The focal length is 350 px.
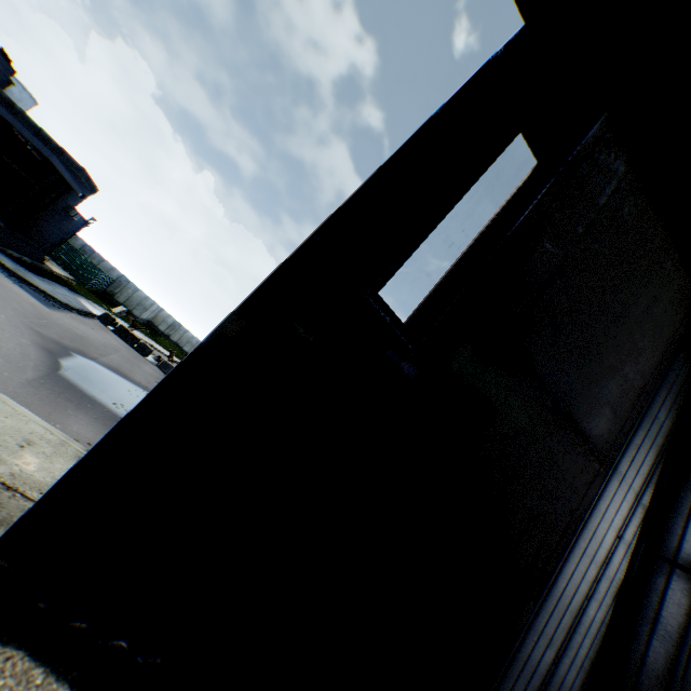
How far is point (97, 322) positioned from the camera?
81.5ft

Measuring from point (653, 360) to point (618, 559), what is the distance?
4351 mm

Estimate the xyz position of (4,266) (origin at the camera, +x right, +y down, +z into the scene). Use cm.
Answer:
(-1772, -413, 1797)

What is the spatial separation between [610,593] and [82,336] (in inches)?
902

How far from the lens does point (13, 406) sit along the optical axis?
645 centimetres

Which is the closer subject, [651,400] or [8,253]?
[651,400]

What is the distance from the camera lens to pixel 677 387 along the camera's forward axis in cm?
810

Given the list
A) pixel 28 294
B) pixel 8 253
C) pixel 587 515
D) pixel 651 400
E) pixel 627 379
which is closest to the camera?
pixel 627 379

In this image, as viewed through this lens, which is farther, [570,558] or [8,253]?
[8,253]

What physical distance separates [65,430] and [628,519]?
1334 cm

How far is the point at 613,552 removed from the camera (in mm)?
7312

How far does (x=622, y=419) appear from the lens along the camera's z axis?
640 cm

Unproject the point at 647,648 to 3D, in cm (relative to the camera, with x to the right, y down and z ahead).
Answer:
(619, 621, 709)

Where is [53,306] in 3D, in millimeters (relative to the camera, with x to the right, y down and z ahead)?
(-16061, -2167, 19000)

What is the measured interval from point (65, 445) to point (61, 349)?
945 centimetres

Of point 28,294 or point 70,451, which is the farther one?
point 28,294

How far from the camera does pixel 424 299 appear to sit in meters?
5.32

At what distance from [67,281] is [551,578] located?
37.2m

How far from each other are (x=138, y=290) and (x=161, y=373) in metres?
22.3

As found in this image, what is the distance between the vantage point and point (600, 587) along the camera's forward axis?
717 cm

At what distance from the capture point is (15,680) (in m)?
2.95

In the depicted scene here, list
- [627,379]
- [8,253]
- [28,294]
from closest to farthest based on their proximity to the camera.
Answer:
[627,379], [28,294], [8,253]

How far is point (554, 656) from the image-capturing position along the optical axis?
21.8 ft
